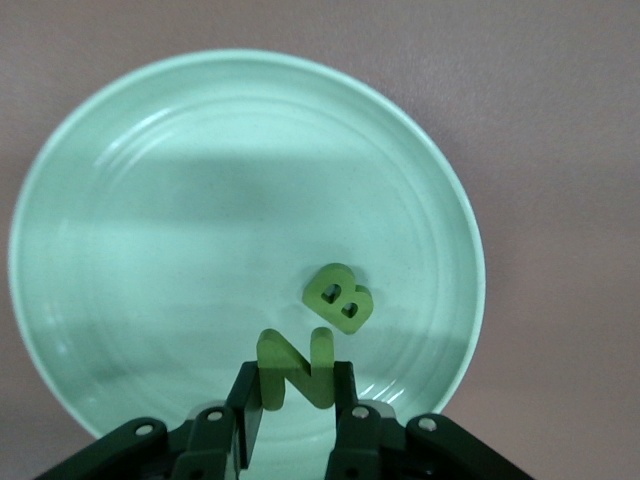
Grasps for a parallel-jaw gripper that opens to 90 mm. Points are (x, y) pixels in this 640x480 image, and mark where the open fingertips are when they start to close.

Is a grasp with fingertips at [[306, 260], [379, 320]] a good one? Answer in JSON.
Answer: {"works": false, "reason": "blocked"}

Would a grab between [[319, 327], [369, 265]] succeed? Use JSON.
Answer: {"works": true}

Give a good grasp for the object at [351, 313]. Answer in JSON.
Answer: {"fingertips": [[308, 330], [375, 261]]}

